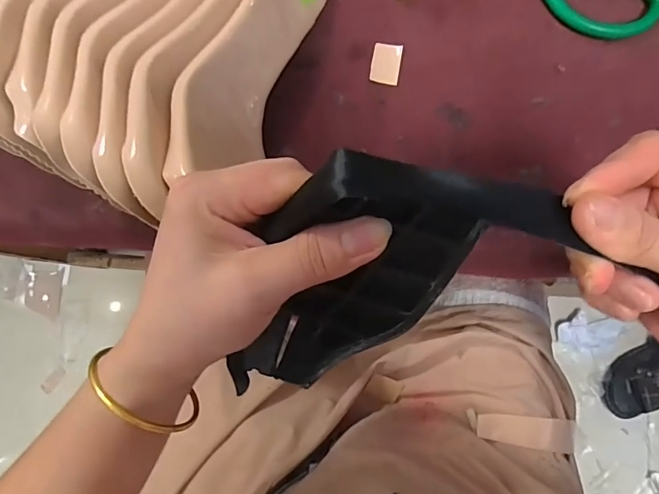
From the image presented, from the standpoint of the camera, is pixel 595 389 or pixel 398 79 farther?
pixel 595 389

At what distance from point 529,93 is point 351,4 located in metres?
0.150

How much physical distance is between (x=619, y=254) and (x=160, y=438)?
226mm

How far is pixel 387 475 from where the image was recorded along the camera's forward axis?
0.320 metres

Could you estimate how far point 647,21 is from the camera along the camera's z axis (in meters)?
0.329

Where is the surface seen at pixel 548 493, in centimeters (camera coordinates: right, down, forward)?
(16.9, 19.0, 34.6)

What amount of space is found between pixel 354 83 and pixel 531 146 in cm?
13.9

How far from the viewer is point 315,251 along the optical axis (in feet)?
0.566

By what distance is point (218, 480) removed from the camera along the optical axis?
0.354 m

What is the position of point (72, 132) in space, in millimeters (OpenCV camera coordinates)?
(-143, -64, 248)

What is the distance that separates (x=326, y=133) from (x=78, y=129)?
0.165m

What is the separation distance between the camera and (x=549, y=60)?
1.088 feet

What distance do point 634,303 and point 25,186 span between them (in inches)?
15.70

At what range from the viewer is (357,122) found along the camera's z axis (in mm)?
339

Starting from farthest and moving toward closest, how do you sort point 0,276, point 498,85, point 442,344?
point 0,276 → point 442,344 → point 498,85

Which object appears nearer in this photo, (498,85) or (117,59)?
(117,59)

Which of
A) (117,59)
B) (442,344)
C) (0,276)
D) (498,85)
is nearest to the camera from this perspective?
(117,59)

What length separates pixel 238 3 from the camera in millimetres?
297

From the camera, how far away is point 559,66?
33.0 cm

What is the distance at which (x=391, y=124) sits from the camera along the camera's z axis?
33.7 cm

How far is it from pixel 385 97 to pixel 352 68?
0.034m

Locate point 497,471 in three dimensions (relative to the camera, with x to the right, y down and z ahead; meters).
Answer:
(0.130, 0.174, 0.348)

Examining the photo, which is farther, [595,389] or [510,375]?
[595,389]
